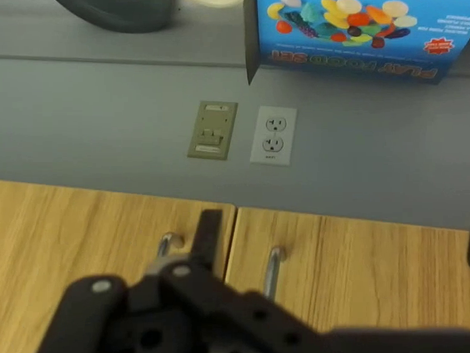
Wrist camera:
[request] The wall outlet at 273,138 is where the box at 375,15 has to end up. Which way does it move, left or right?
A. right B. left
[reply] B
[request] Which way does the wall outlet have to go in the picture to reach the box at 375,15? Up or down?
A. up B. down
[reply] A
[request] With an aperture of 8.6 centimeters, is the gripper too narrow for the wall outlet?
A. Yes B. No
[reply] B
